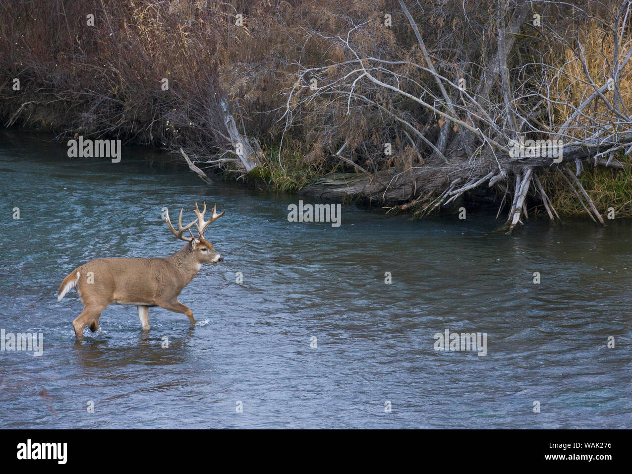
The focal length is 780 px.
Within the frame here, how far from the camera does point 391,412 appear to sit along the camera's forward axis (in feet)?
23.3

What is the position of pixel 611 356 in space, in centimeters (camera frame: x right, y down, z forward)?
(328, 132, 860)

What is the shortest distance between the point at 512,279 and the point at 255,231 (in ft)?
17.0

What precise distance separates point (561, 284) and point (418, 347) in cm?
360

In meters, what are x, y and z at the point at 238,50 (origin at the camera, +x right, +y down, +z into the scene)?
(-1.78, -4.29, 17.87)

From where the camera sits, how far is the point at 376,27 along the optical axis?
50.0 feet

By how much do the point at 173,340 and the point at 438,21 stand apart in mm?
9357

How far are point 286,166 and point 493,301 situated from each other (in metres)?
8.70

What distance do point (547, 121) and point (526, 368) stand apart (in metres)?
8.83

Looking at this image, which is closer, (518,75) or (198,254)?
(198,254)

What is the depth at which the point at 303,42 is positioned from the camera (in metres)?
16.5

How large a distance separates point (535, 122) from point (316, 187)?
525 cm

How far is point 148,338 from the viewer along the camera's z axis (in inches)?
356

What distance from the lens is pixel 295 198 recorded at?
17.7 metres

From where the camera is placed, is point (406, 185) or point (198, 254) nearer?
point (198, 254)

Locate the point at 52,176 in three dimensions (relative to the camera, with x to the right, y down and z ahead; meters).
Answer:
(-6.52, -1.50, 19.19)

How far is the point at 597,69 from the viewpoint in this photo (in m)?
15.2

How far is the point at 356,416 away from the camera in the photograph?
7.00m

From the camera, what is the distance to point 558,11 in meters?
15.4

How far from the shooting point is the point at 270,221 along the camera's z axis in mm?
15561
